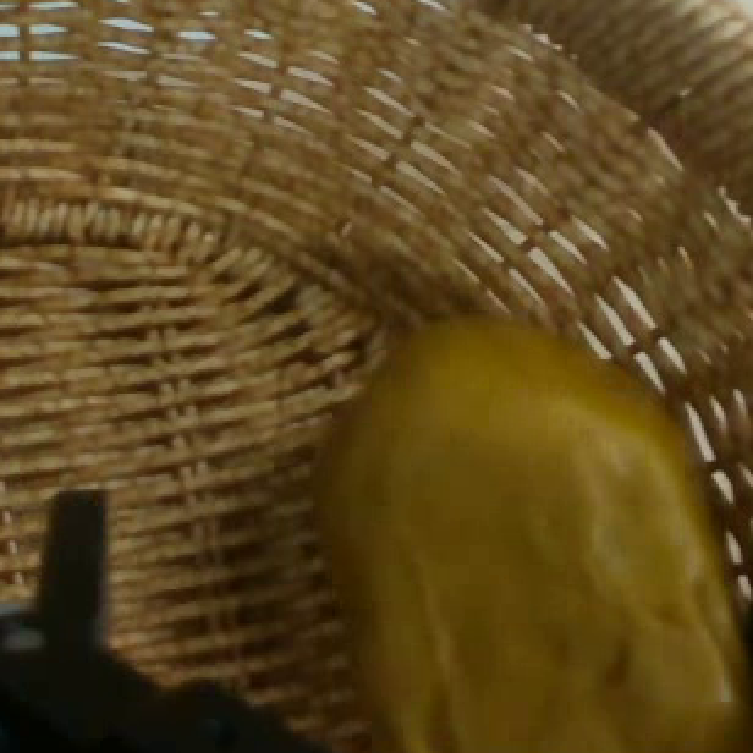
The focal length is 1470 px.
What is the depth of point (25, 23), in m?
0.244
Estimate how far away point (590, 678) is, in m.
0.182
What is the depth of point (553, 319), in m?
0.233
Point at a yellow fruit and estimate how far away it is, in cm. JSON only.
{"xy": [531, 575], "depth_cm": 18.8}
